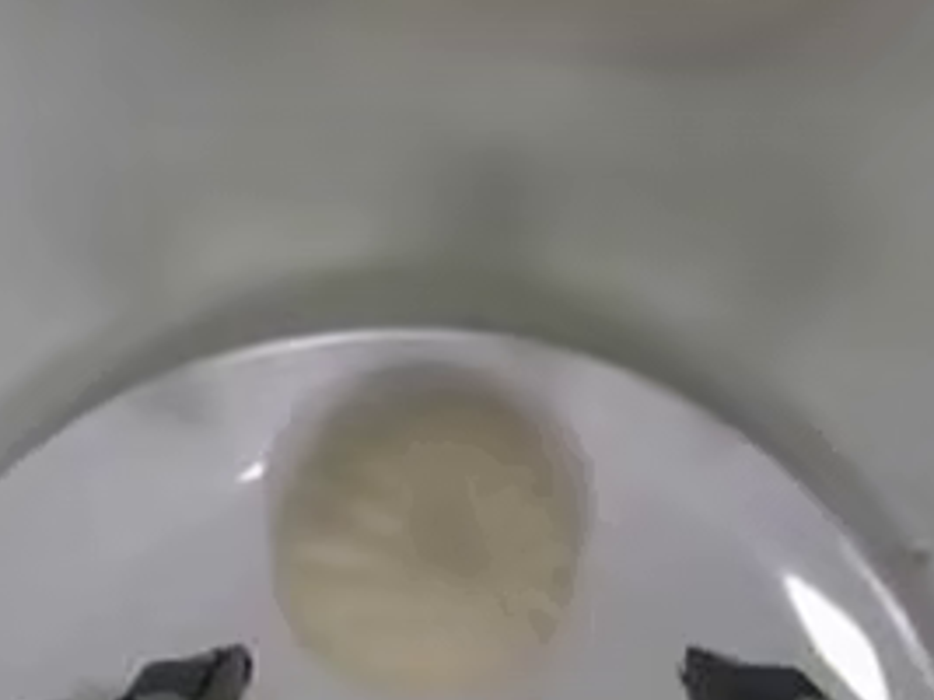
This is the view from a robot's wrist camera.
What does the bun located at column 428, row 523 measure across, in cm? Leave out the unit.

8.3

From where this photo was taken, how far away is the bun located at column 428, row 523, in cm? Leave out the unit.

28.3

